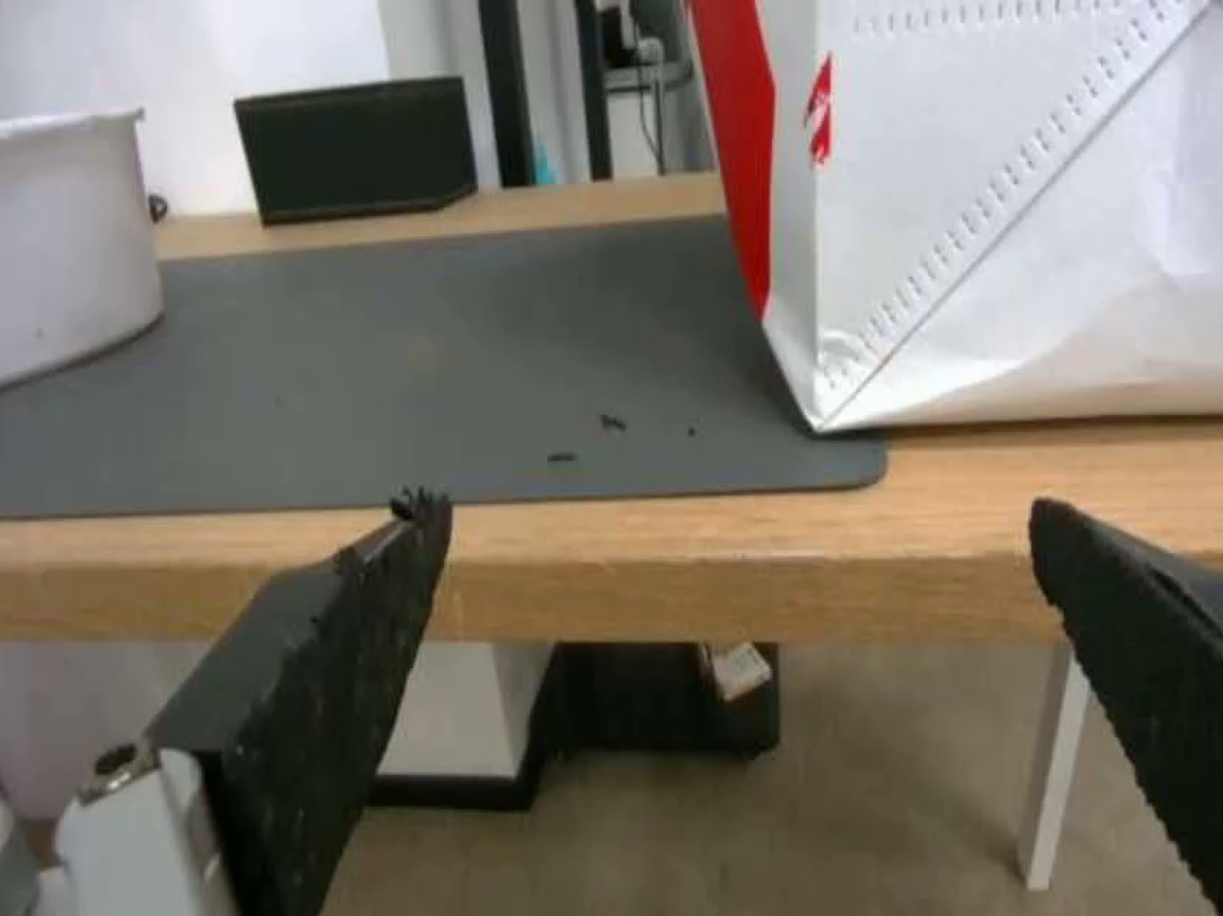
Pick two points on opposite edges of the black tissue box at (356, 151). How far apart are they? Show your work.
True span ≈ 23.2 cm
Opposite edges: (248, 164), (470, 138)
Span in pixels = sqrt((470 - 248)^2 + (164 - 138)^2) = 224 px
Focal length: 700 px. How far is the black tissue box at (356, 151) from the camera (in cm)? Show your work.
Distance = focal length * true span / span in pixels = 700 * 23.2 / 224 = 72.5 cm
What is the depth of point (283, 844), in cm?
7.9
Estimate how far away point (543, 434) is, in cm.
28.2
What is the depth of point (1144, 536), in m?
0.194
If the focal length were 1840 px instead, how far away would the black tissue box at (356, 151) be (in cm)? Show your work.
Distance = focal length * true span / span in pixels = 1840 * 23.2 / 224 = 190.6 cm
